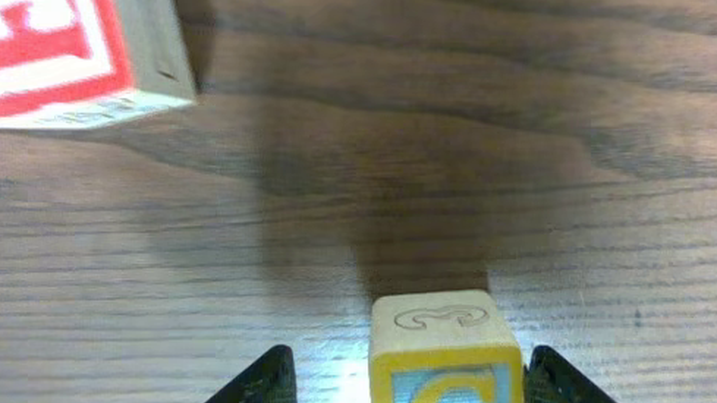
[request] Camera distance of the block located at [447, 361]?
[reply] 9 centimeters
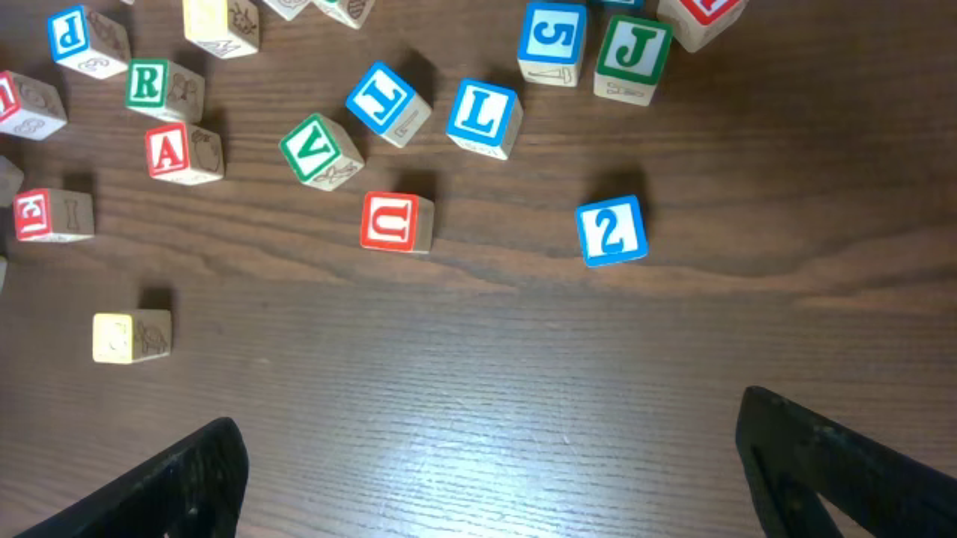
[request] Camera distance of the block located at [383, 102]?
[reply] 26 centimeters
